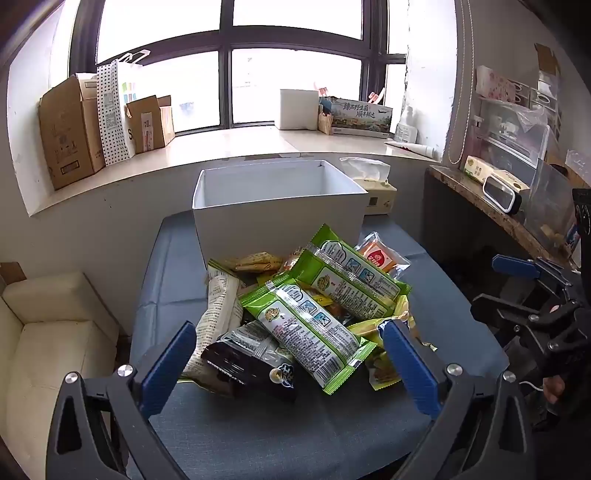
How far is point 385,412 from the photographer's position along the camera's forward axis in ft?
0.674

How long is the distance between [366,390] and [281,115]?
0.916 metres

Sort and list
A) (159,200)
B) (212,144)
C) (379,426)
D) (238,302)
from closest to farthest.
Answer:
(379,426), (238,302), (159,200), (212,144)

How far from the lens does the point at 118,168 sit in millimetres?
515

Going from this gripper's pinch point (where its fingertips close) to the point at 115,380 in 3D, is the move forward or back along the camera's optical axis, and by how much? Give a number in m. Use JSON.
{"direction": "back", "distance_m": 0.076}

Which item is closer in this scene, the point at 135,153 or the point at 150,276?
the point at 150,276

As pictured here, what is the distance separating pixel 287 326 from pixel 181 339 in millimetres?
158

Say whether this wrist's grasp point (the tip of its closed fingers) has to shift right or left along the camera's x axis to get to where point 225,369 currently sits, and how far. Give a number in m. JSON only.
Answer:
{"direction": "left", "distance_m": 0.066}

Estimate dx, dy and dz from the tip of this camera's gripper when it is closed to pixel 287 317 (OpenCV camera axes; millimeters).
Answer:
(-4, 34, 115)

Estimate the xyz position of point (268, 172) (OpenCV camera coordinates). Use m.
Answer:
(-0.054, -0.190, 0.495)

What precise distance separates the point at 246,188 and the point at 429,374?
1.654ft

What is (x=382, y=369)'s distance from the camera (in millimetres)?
232

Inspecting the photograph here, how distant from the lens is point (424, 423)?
0.184 m

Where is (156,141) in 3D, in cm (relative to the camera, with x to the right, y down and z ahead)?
(-49.9, -42.0, 64.9)

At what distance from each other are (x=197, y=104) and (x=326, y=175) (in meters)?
0.787

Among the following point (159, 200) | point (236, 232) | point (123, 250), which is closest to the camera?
point (236, 232)

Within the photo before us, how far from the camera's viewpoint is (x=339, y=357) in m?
0.215

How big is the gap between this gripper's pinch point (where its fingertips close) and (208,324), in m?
0.152

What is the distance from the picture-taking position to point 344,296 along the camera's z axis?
27.7 centimetres

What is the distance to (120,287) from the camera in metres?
0.619

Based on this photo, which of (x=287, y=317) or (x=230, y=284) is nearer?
(x=287, y=317)

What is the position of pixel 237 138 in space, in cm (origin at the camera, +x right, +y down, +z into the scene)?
(-18.7, -40.5, 69.1)

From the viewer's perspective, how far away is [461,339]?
0.894 feet

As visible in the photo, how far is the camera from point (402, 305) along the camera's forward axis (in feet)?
0.846

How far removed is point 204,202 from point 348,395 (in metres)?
0.428

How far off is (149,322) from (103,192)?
0.411 metres
